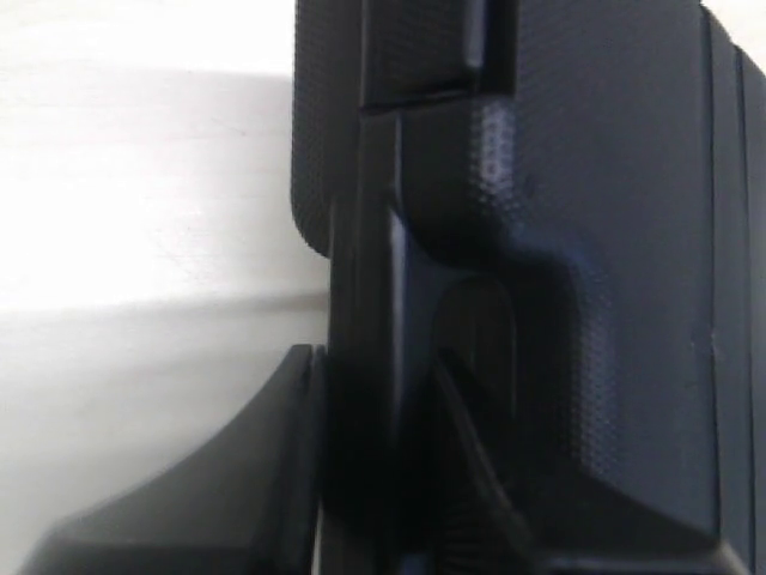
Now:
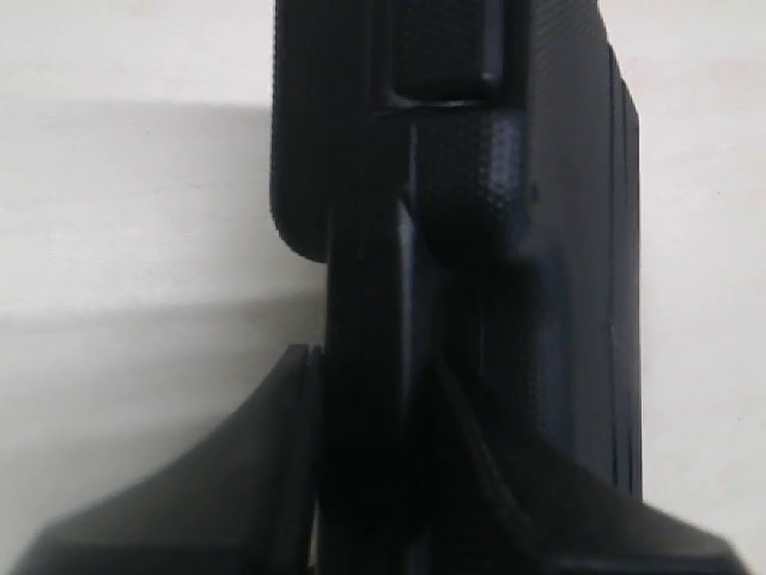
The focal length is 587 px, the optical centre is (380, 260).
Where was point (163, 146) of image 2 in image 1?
[206, 86]
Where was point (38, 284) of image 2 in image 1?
[66, 236]
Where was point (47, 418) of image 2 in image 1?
[74, 389]
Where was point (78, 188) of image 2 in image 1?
[111, 129]
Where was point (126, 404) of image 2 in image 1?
[163, 375]
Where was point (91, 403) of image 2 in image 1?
[124, 373]
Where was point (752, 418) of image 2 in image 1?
out of view
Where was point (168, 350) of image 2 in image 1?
[210, 316]
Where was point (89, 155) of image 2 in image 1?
[124, 92]
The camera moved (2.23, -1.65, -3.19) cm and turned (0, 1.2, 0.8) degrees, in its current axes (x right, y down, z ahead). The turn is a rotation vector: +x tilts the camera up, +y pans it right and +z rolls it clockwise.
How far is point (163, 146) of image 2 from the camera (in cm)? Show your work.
In image 1: (206, 86)
Lens distortion: small
With the camera's turn undone = (206, 86) rotated by (0, -1.2, -0.8) degrees = (190, 87)
Parallax in y = 87 - 146 = -59 px
Pixels from centre = 87 - 260 = -173 px
Depth = (focal length × move down - pixels from centre × move ahead) / parallax = (587 × (-1.65) - (-173) × (-3.19)) / (-59) = (-968.55 - 551.87) / (-59) = -1520.42 / (-59) = 25.8 cm
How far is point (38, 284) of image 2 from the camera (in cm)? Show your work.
In image 1: (66, 236)
Lens distortion: small
With the camera's turn undone = (66, 236) rotated by (0, -1.2, -0.8) degrees = (50, 240)
Parallax in y = 240 - 284 = -44 px
Pixels from centre = 240 - 260 = -20 px
Depth = (focal length × move down - pixels from centre × move ahead) / parallax = (587 × (-1.65) - (-20) × (-3.19)) / (-44) = (-968.55 - 63.8) / (-44) = -1032.35 / (-44) = 23.5 cm
